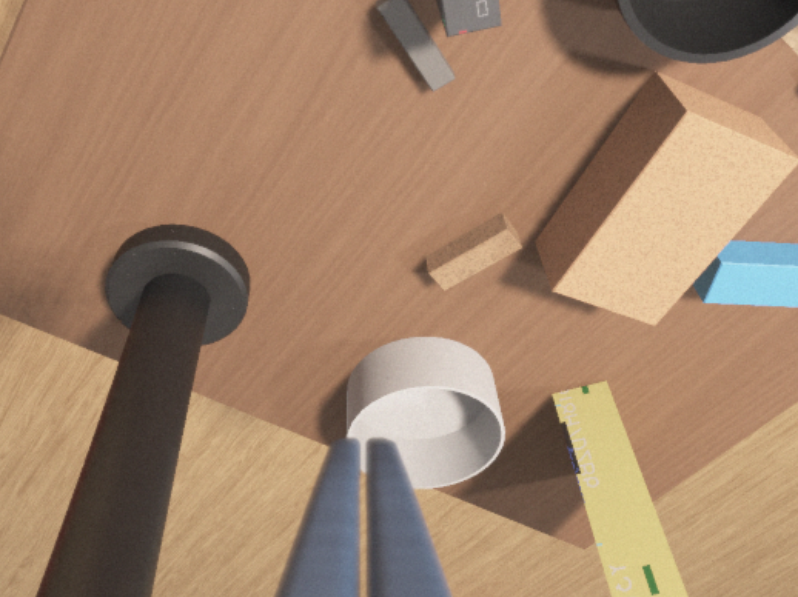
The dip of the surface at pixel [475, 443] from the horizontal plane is 90 degrees.
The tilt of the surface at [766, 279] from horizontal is 0 degrees.
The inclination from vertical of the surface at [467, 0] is 90 degrees.
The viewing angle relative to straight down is 41 degrees.
